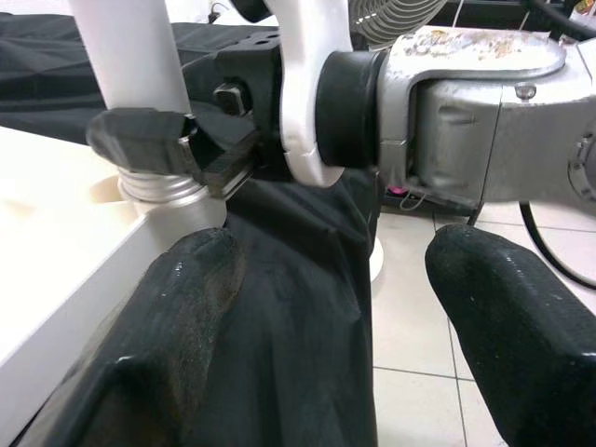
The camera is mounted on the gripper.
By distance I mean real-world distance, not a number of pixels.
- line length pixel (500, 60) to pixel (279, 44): 75 mm
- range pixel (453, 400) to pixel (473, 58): 872 mm
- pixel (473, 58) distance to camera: 122 mm
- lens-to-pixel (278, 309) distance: 185 mm
